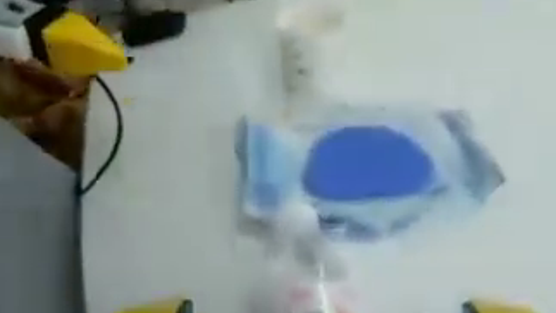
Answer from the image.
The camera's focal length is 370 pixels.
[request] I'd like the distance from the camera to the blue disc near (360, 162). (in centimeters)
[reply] Approximately 31.6cm.
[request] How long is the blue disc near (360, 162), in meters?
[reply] Approximately 0.111m.
